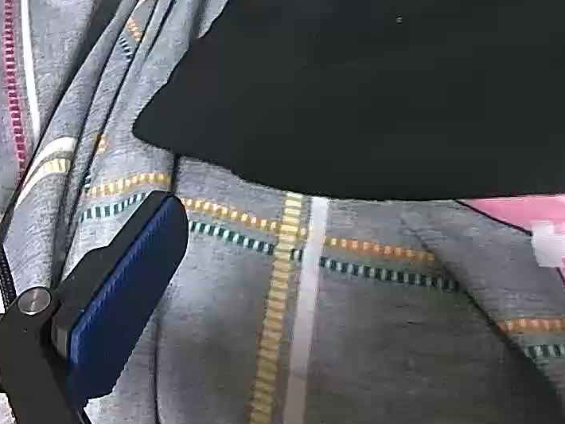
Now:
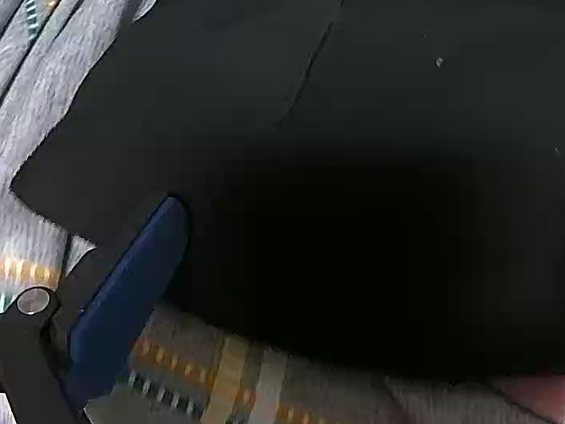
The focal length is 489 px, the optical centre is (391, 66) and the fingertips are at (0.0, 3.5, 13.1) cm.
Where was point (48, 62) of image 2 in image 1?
[145, 67]
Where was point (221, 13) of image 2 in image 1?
[253, 26]
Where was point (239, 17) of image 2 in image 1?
[267, 22]
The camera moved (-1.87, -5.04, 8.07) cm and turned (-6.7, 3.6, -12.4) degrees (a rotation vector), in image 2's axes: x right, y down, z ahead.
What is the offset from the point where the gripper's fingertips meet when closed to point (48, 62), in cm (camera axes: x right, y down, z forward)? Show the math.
Same point in image 1: (145, 67)
Lens distortion: significant, but it mostly cancels in the depth
With the camera's turn undone = (145, 67) rotated by (6.7, -3.6, 12.4) degrees = (114, -50)
Shift in y = -50 - 62 = -112 px
Pixels from centre = -50 - 66 = -116 px
Depth = (focal length * move down - pixels from centre * move ahead) / shift = (489 * (-5.04) - (-116) * 8.07) / (-112) = (-2464.56 - (-936.12)) / (-112) = -1528.44 / (-112) = 13.6 cm
Right of the camera ≈ -11.6 cm
Down from the camera ≈ -0.1 cm
From the fingertips = (right, down, depth) - fingertips = (-11.6, -0.1, 13.6) - (0.0, 3.5, 13.1) = (-11.6, -3.6, 0.5) cm
Between the fingers? no
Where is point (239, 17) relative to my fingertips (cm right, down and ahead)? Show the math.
Same point in image 1: (267, 22)
Lens distortion: small
With the camera's turn undone = (267, 22) rotated by (6.7, -3.6, 12.4) degrees = (250, -68)
Shift in y = -68 - 17 = -85 px
Pixels from centre = -68 - 66 = -134 px
Depth = (focal length * move down - pixels from centre * move ahead) / shift = (489 * (-5.04) - (-134) * 8.07) / (-85) = (-2464.56 - (-1081.38)) / (-85) = -1383.18 / (-85) = 16.3 cm
Right of the camera ≈ -5.2 cm
Down from the camera ≈ -1.7 cm
From the fingertips = (right, down, depth) - fingertips = (-5.2, -1.7, 16.3) - (0.0, 3.5, 13.1) = (-5.2, -5.2, 3.2) cm
Between the fingers? no
